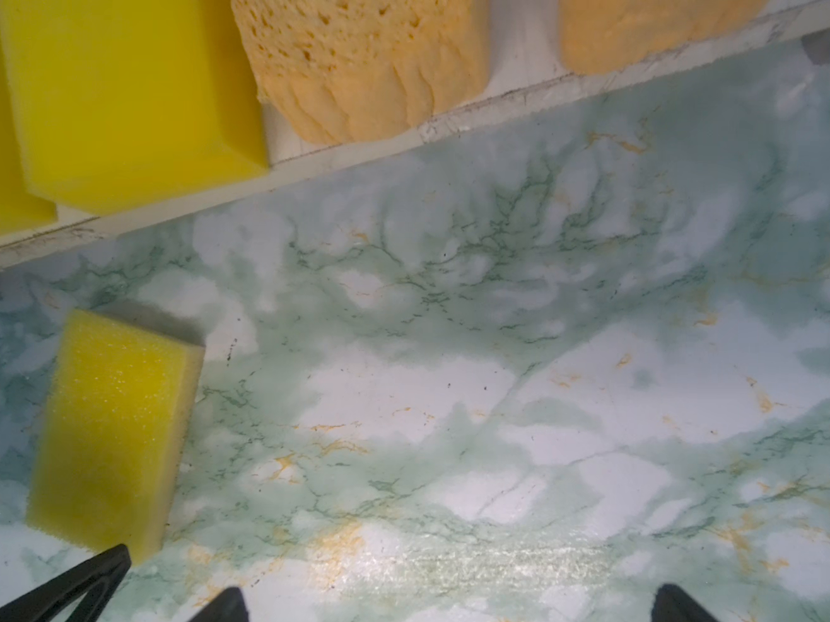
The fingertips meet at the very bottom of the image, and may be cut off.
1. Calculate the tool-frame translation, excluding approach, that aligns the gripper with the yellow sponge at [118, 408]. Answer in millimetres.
Left 171 millimetres, down 30 millimetres
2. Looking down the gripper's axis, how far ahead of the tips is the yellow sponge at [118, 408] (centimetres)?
12.8 centimetres
